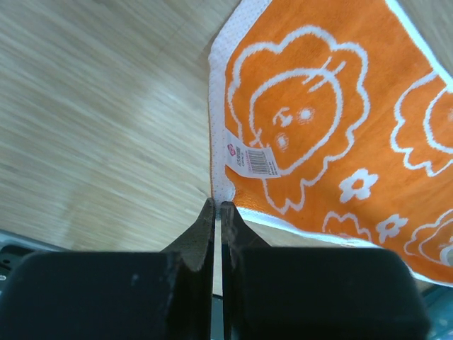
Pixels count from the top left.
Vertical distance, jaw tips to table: 117 mm
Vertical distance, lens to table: 225 mm
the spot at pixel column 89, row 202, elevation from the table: 0 mm
